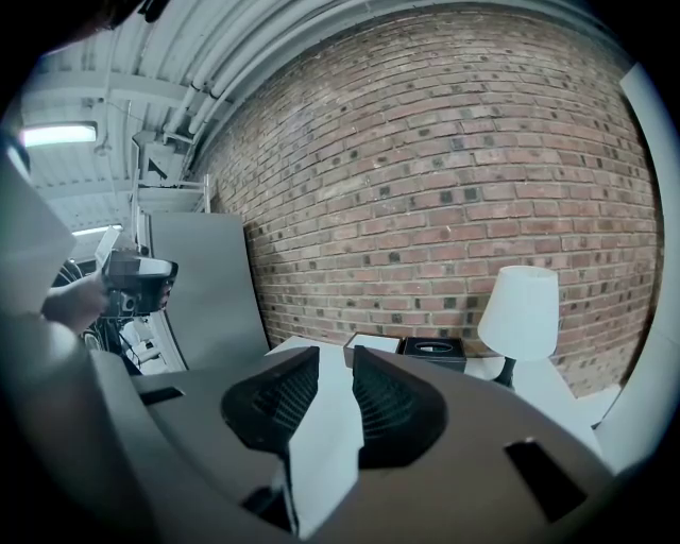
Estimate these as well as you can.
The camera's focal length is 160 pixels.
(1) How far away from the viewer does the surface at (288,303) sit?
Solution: Maybe 0.872 m.
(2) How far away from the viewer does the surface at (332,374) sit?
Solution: Maybe 0.552 m.
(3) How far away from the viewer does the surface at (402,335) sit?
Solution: Maybe 0.592 m.
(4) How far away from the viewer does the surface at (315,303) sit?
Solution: Maybe 0.777 m.
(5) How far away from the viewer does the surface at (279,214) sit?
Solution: Maybe 0.793 m.
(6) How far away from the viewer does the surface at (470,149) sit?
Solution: Maybe 0.369 m.
